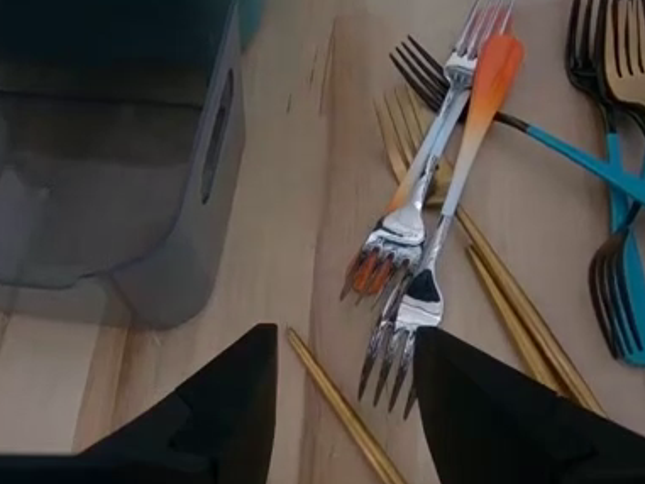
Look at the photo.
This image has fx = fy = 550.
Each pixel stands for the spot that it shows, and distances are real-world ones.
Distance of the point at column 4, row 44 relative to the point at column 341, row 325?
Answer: I'd say 226 mm.
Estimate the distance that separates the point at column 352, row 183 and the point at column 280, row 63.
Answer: That's roughly 87 mm.
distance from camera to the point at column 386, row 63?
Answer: Depth: 300 mm.
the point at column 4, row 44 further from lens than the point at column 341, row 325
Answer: yep
